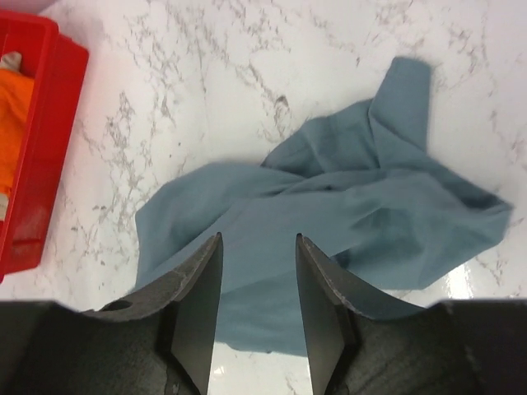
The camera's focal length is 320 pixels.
**How far should the hand move laterally to line up with the shirt @ 329,214? Report lengths in cm. Positive means right.**
6.6

**Going 4 cm along the direction the fingers point: short of the shirt @ 329,214 still? Reply YES or NO.**
YES

